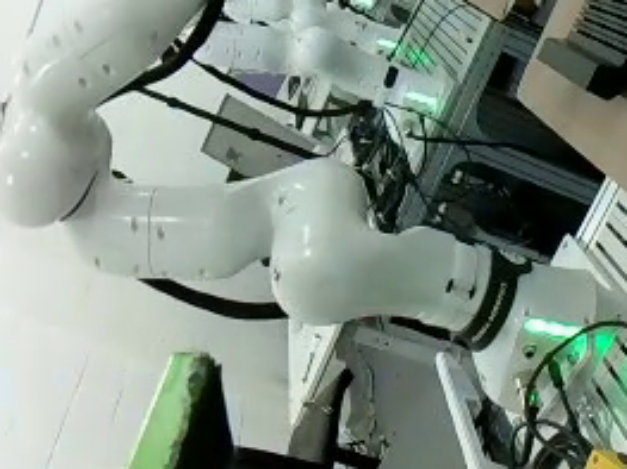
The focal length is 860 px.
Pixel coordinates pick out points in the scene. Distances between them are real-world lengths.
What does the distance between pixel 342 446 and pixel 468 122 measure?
1436 millimetres

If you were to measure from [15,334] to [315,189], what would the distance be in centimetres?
324.2

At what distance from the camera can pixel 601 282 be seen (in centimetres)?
101.9

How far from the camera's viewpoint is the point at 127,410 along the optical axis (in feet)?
12.240

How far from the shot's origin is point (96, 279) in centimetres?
462.8

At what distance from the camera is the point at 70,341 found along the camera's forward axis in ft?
13.175

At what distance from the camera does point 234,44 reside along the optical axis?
2.138m

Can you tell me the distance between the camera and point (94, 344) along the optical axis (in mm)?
4073

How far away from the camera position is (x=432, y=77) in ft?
6.980

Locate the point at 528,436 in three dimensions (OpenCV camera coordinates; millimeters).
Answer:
(250, 247, 991)

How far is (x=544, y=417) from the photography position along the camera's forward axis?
981mm

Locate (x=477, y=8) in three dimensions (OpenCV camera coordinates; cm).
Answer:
(41.3, -57.2, 209.3)

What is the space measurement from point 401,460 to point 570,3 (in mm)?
736

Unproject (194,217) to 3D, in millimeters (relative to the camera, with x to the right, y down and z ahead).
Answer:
(-131, -17, 940)

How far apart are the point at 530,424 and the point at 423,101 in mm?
1210

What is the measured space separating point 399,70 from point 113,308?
2831 mm

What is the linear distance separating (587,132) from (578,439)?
34.3 centimetres

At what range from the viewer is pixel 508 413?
3.549 ft
